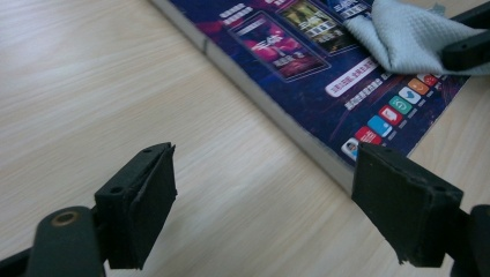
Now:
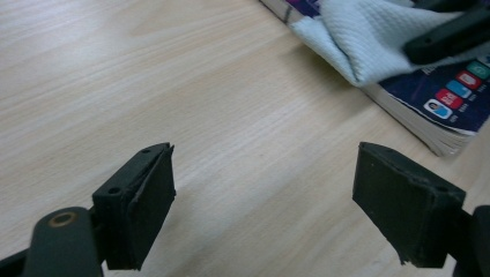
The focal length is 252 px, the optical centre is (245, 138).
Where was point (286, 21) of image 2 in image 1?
[205, 54]
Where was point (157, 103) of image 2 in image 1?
[39, 156]
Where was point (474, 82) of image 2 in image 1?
[395, 119]
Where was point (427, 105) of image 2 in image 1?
[343, 148]
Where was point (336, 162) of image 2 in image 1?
[243, 217]
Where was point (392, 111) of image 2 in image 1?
[310, 154]
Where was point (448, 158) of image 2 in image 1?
hidden
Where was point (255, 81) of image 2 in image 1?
[162, 124]
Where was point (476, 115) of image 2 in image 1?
hidden
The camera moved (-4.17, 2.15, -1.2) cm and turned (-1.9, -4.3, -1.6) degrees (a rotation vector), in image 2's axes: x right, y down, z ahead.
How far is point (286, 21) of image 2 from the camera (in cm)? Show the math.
Match in image 1: (205, 54)
Lens distortion: small
Corrected for the turn = (205, 54) rotated by (1.9, 4.3, 1.6) degrees = (226, 45)
Parallax in x = 226 − 286 = -60 px
Pixels from centre = 226 − 245 = -19 px
Depth = (focal length × move right − pixels from centre × move ahead) / parallax = (252 × (-4.17) − (-19) × (-1.2)) / (-60) = (-1050.84 − 22.8) / (-60) = -1073.64 / (-60) = 17.9 cm
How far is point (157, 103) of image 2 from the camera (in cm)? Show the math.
Match in image 1: (39, 156)
Lens distortion: small
Corrected for the turn = (39, 156) rotated by (1.9, 4.3, 1.6) degrees = (69, 142)
Parallax in x = 69 − 157 = -88 px
Pixels from centre = 69 − 245 = -176 px
Depth = (focal length × move right − pixels from centre × move ahead) / parallax = (252 × (-4.17) − (-176) × (-1.2)) / (-88) = (-1050.84 − 211.2) / (-88) = -1262.04 / (-88) = 14.3 cm
